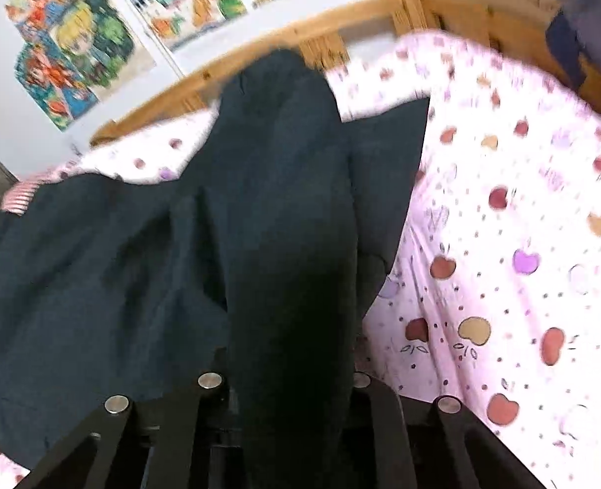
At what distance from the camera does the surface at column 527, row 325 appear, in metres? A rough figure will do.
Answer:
0.13
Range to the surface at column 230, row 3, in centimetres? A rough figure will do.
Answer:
60
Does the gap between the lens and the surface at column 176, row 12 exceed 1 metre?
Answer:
No.
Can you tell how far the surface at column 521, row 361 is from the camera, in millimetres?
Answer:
119
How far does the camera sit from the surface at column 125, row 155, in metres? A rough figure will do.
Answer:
0.39
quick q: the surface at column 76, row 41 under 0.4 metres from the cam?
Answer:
No.
